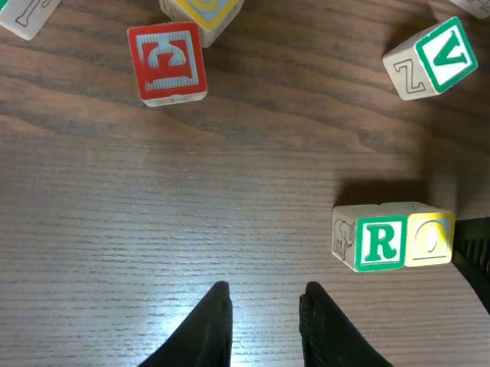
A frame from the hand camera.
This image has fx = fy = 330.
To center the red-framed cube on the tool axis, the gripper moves 0.041 metres left and 0.064 metres up.
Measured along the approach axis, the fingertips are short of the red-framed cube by 0.079 metres.
